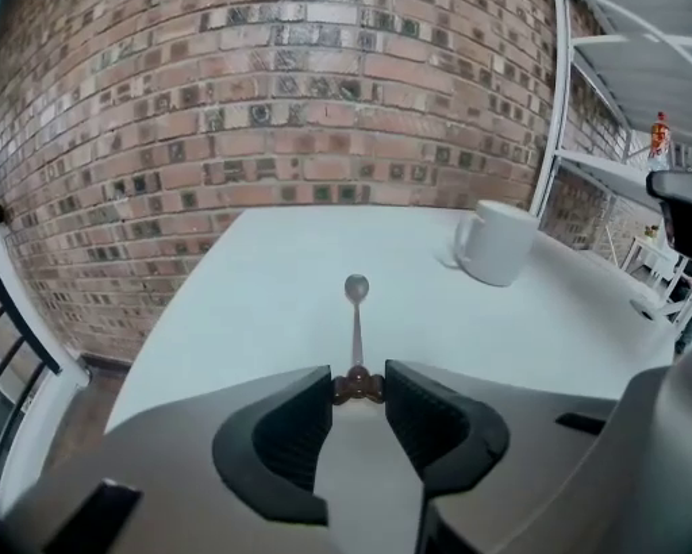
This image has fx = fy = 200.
**Locate any table and estimate the distance from the camera (cm).**
column 219, row 320, 17.8 centimetres

**From point column 489, row 97, how far is point column 179, row 299, in cm?**
As the crow flies, point column 489, row 97 to point column 179, row 299 is 79.3 centimetres.

